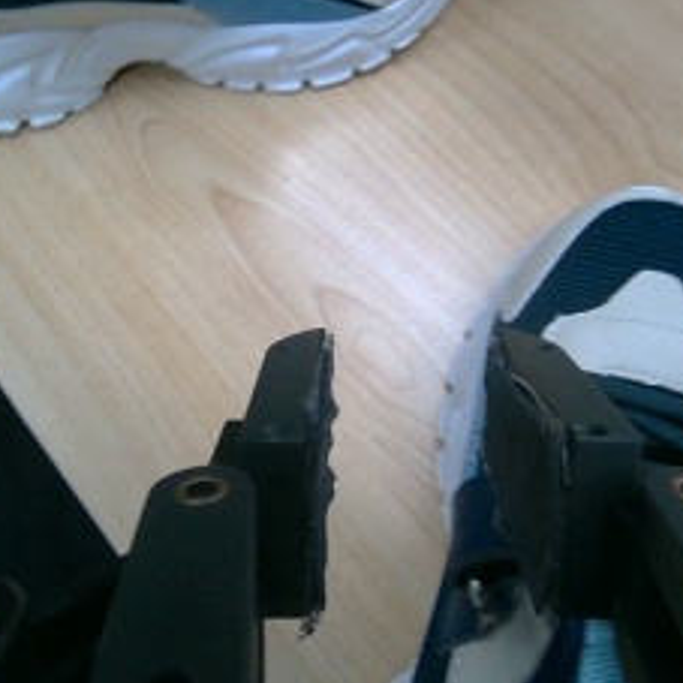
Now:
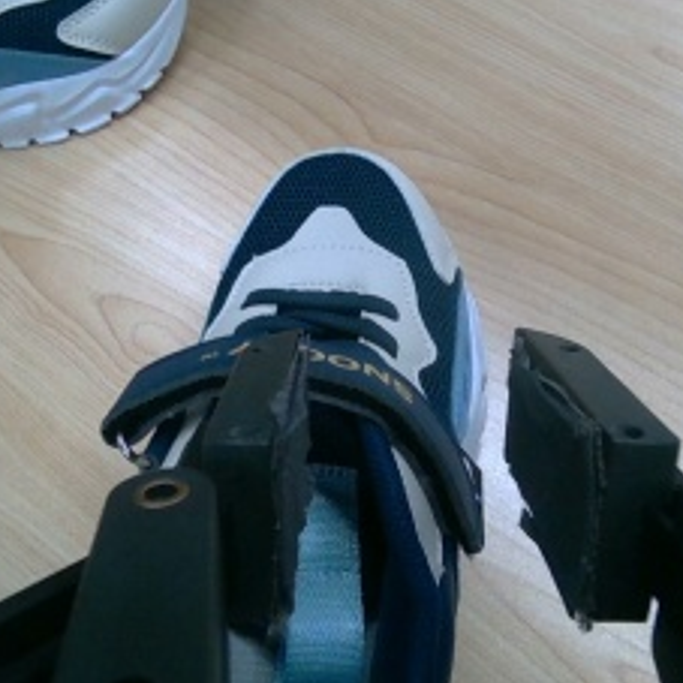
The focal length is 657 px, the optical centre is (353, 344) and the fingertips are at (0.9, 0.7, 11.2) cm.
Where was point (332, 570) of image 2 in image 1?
out of view
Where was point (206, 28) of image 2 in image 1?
out of view
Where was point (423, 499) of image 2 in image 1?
out of view
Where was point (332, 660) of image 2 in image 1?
out of view
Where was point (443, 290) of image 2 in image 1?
out of view
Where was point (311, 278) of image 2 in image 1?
[632, 362]
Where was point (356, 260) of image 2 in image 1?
out of view
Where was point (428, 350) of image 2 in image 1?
out of view
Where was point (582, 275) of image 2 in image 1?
out of view
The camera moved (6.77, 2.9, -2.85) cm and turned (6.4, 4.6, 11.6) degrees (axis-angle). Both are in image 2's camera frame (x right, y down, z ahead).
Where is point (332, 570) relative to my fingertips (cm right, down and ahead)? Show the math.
Same point in image 1: out of view, so can't triangulate
Estimated depth ≈ 16.0 cm
Right of the camera = (x − centre x) × depth ÷ focal length = (332 − 353) × 16.0 ÷ 657 = -0.5 cm
Down from the camera = (y − centre y) × depth ÷ focal length = (570 − 344) × 16.0 ÷ 657 = 5.5 cm
From the fingertips = (right, down, depth) − fingertips = (-0.5, 5.5, 16.0) − (0.9, 0.7, 11.2) = (-1.4, 4.8, 4.8) cm
If I closed now, would that point be between the fingertips? no
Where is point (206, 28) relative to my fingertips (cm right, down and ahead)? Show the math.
Same point in image 1: out of view, so can't triangulate
Estimated depth ≈ 30.5 cm
Right of the camera ≈ -6.9 cm
Down from the camera ≈ -14.8 cm
From the fingertips = (right, down, depth) − fingertips = (-6.9, -14.8, 30.5) − (0.9, 0.7, 11.2) = (-7.8, -15.5, 19.3) cm
If I closed now, would that point be between the fingertips? no
